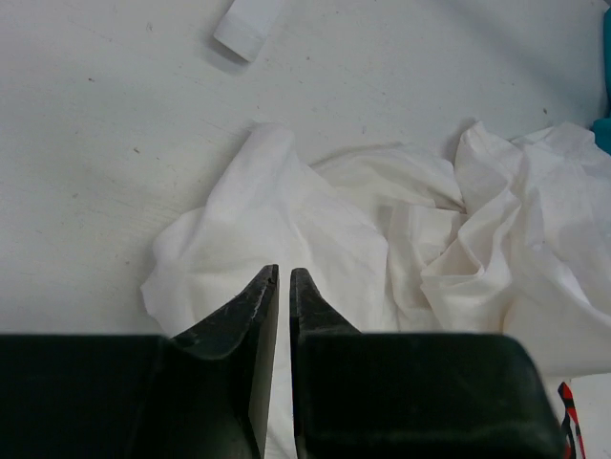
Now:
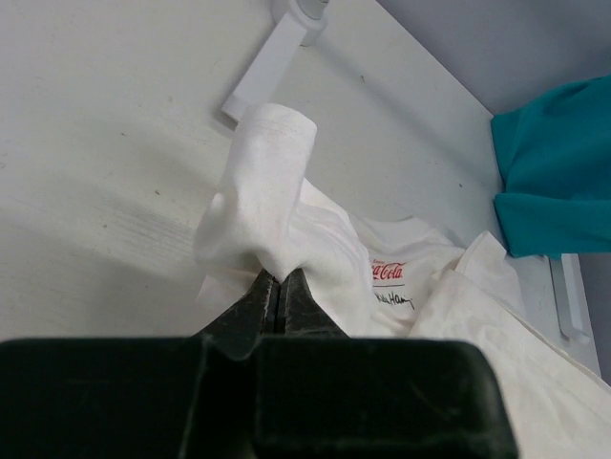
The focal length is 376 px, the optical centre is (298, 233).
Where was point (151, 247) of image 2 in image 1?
[131, 216]
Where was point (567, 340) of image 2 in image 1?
out of view
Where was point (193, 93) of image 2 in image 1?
[179, 16]
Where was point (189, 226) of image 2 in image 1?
[177, 188]
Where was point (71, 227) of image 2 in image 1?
[35, 199]
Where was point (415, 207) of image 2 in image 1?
[477, 144]
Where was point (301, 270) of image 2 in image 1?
moved
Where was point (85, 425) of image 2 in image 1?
on the gripper
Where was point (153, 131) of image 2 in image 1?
[128, 72]
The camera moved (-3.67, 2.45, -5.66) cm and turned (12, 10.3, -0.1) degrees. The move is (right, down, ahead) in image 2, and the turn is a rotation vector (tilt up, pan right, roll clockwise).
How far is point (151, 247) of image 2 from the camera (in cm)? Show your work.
In image 1: (131, 216)
Lens distortion: small
Without the rotation = (131, 216) rotated by (-12, -10.3, 0.1) degrees = (39, 298)
Shift in x = 39 − 151 = -112 px
Pixels from centre = 39 − 298 = -259 px
Depth = (focal length × move right − pixels from centre × move ahead) / shift = (376 × (-3.67) − (-259) × (-5.66)) / (-112) = (-1379.92 − 1465.94) / (-112) = -2845.86 / (-112) = 25.4 cm
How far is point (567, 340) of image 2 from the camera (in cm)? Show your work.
In image 1: out of view, so can't triangulate
Depth ≈ 58.6 cm
